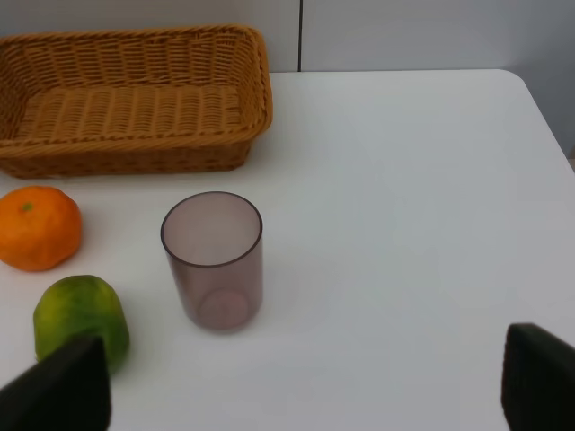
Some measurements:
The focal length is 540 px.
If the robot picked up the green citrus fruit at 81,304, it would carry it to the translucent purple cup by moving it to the right in the frame.
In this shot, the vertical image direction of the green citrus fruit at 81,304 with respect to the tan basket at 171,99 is down.
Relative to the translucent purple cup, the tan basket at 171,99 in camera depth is farther.
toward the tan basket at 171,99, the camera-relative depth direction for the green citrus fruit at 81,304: farther
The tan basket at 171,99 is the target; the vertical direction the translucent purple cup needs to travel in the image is up.
